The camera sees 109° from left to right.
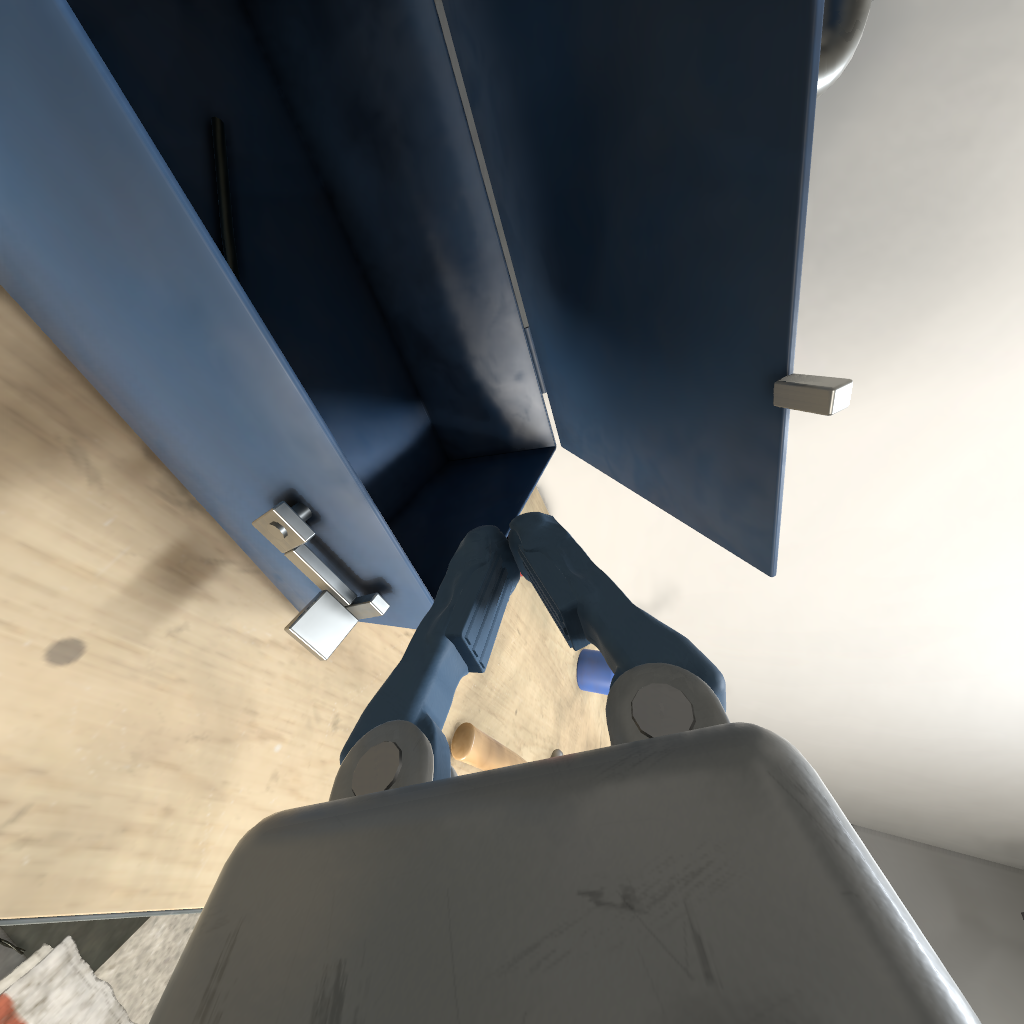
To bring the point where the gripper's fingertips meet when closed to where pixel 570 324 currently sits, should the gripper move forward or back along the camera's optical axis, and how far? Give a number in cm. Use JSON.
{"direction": "forward", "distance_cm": 9.0}

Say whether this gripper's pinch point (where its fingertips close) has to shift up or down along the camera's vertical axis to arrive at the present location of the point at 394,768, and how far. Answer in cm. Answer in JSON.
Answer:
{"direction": "down", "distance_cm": 3.4}

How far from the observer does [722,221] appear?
105mm

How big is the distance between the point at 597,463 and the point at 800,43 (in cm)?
19.9

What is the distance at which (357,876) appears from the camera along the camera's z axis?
4.0cm

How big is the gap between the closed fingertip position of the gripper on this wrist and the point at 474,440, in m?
0.24

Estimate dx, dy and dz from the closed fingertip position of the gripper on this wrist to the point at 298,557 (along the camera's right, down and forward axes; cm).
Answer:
(-9.2, 0.9, 3.4)

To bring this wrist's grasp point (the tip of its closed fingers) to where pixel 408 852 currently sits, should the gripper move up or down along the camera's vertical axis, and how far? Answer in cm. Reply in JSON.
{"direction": "down", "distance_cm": 2.7}

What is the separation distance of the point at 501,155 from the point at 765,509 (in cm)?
23.0

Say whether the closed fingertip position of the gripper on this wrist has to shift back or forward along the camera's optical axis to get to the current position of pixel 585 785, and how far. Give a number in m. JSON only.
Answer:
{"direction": "back", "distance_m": 0.083}

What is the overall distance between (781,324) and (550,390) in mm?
195

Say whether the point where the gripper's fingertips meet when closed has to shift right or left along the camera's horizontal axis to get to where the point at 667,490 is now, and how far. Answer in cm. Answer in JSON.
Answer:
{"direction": "right", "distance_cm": 8.2}

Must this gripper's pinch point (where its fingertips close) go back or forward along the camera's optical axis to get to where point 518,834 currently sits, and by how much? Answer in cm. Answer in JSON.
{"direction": "back", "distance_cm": 8.4}

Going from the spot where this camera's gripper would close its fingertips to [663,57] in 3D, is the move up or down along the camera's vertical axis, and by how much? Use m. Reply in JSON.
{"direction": "up", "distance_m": 0.136}

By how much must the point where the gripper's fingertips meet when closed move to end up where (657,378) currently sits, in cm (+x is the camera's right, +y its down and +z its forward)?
(6.4, -7.0, 3.9)

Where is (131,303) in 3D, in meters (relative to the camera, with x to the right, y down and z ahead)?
(-0.124, -0.068, 0.118)

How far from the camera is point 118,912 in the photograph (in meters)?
0.16

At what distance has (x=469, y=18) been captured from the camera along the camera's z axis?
17.4 centimetres

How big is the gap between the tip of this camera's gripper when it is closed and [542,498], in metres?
0.49

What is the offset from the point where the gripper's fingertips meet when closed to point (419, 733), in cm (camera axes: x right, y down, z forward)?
(-1.8, 3.0, -5.5)
